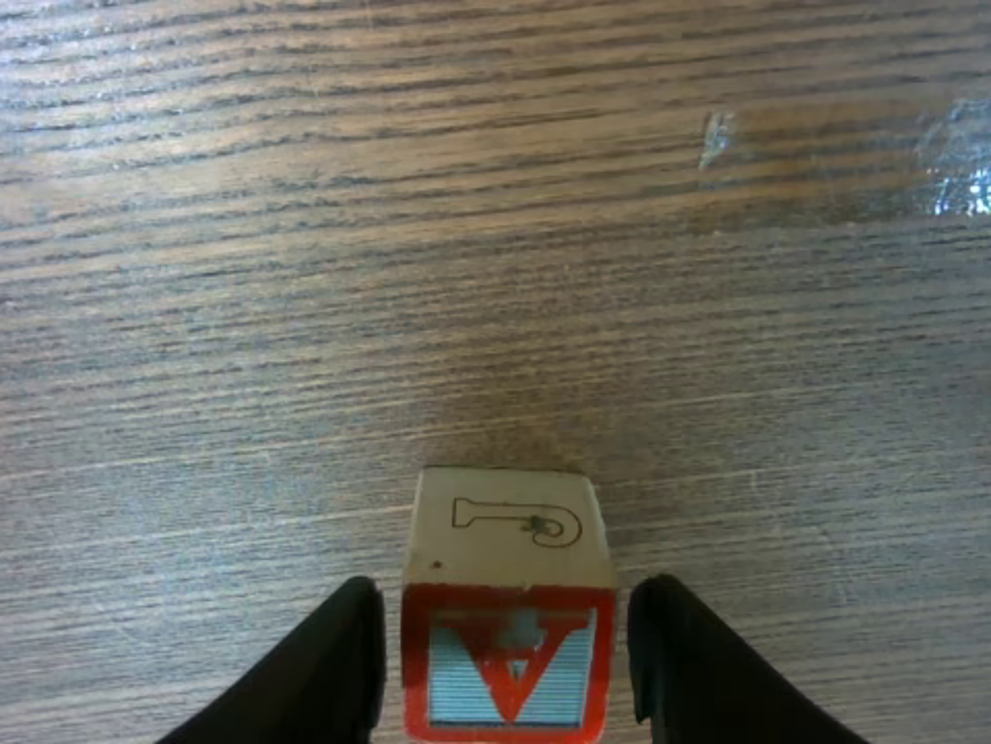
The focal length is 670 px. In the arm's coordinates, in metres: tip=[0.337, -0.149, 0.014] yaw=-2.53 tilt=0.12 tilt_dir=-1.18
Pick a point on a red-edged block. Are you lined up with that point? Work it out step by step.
Red-edged block: pixel (496, 691)
Where the gripper would land: (512, 610)
Error right in the image ≈ -0.002 m
Error up in the image ≈ -0.008 m
Image right, in the arm's axes = (cos(yaw), sin(yaw)) = (cos(-2.53), sin(-2.53)) = (-0.819, -0.574)
Image up, in the arm's axes = (-sin(yaw), cos(yaw)) = (0.574, -0.819)
Move = error right × image right + error up × image up = -0.002 × (-0.819, -0.574) + (-0.008) × (0.574, -0.819) = (-0.003, 0.008) m
New position = tip + move = (0.337, -0.149) + (-0.003, 0.008) = (0.334, -0.141) m
Distance to move = √((-0.003)² + 0.008²) = 0.009 m
Lined up (within 0.02 m)? 0.009 < 0.02, so yes
